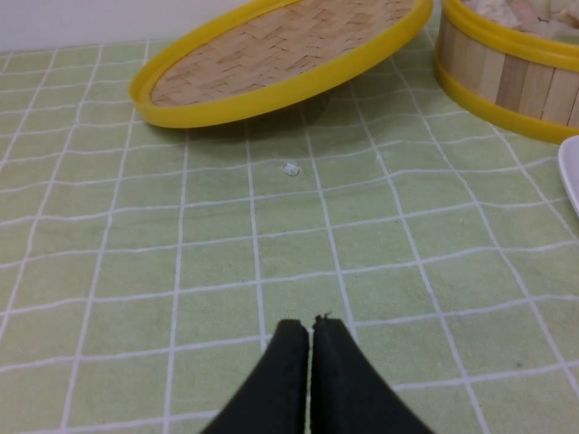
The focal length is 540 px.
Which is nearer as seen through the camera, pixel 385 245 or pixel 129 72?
pixel 385 245

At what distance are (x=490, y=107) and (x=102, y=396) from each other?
337mm

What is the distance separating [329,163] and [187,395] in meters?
0.202

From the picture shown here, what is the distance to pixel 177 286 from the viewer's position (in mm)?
319

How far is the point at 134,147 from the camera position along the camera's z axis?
1.420 feet

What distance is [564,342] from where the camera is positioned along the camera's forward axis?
0.895 ft

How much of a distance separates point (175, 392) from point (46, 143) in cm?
27.1

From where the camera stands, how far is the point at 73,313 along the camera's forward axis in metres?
0.309

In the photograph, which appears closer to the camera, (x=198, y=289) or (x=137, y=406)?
(x=137, y=406)

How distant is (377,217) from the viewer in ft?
1.155

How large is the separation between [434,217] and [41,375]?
0.243 meters

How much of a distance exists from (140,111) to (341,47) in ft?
0.567

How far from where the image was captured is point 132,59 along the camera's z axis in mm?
557

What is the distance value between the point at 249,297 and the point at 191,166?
0.140m

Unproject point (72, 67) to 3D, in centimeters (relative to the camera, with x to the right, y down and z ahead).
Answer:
(-21.6, -14.9, 55.1)

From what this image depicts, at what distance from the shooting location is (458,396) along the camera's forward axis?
25.6 centimetres

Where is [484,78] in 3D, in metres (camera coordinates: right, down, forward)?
(0.148, -0.105, 0.414)

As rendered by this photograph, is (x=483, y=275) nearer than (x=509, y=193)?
Yes

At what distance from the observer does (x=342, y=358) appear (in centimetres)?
9.5

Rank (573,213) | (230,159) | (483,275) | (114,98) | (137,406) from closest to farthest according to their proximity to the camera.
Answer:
(137,406), (483,275), (573,213), (230,159), (114,98)

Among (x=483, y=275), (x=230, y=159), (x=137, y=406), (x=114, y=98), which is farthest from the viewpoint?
(x=114, y=98)

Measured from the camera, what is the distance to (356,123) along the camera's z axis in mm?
438

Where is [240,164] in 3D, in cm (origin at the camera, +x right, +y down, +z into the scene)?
(-3.6, -3.9, 40.6)
